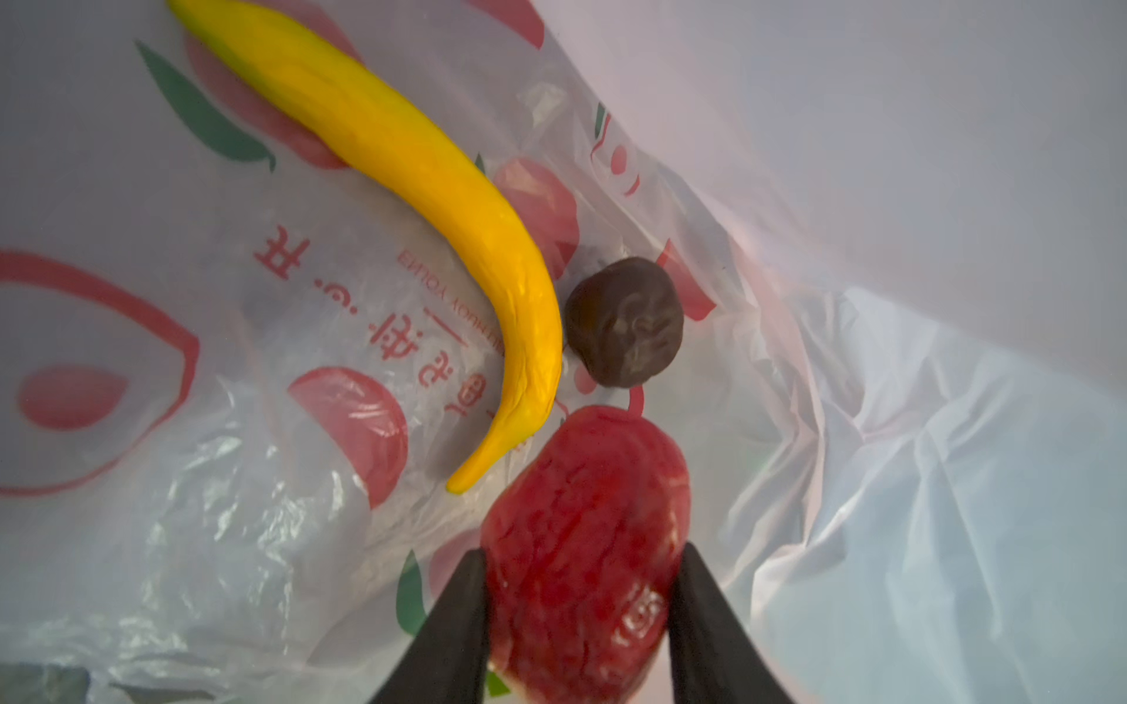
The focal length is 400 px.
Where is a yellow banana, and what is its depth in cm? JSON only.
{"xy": [427, 171], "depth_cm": 14.6}
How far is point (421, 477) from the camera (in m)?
0.18
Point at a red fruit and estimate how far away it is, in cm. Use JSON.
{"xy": [586, 549], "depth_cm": 7.5}
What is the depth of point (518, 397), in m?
0.18
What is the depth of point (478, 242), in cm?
16.0
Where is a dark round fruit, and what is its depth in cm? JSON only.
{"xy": [623, 329], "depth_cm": 19.4}
